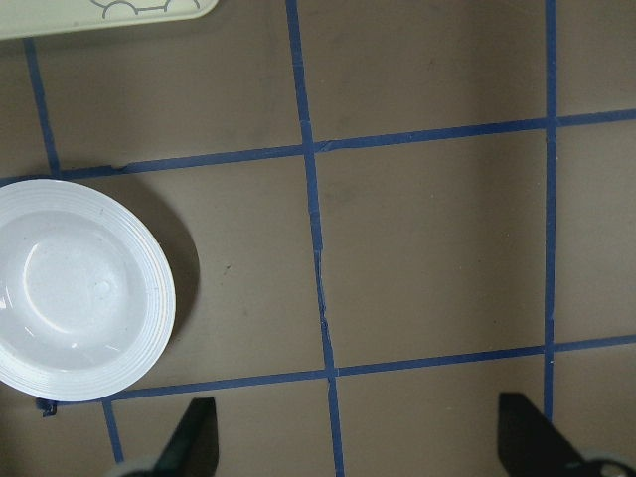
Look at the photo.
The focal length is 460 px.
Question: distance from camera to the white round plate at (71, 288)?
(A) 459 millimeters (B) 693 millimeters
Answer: A

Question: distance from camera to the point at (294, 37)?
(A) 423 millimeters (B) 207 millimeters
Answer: A

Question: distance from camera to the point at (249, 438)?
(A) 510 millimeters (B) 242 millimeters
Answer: A

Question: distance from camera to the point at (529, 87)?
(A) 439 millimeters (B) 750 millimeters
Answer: A

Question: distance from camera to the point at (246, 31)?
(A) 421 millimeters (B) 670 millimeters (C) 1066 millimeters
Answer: A

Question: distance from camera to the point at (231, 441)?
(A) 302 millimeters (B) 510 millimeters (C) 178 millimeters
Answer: B

